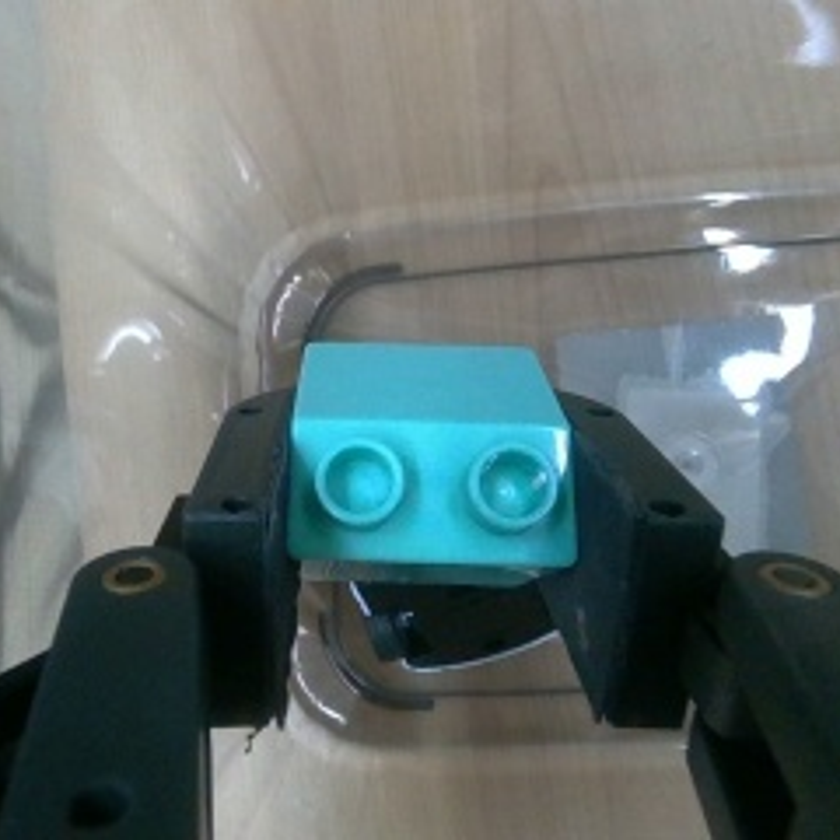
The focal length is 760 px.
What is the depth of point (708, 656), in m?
0.07
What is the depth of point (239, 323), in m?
0.19
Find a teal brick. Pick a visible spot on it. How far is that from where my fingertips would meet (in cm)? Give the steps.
Where the fingertips would meet: at (401, 463), depth ≈ 11.2 cm
Teal brick: at (432, 484), depth ≈ 9.2 cm
Ahead = object depth - fingertip depth = 9.2 - 11.2 = -2.0 cm
Right of the fingertips ≈ 0.2 cm
Down from the fingertips ≈ 0.1 cm
Total distance = √(ahead² + right² + down²) = √((-2.0)² + 0.2² + 0.1²) = 2.0 cm
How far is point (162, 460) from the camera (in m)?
0.19
